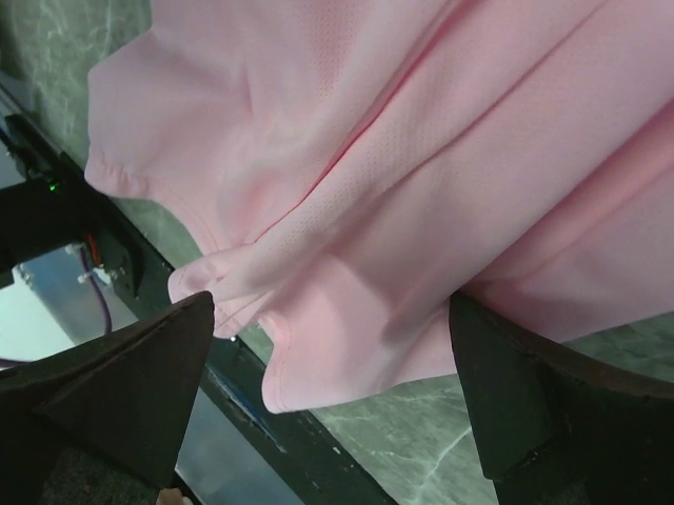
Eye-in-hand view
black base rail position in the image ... x=68, y=210
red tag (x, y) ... Not visible.
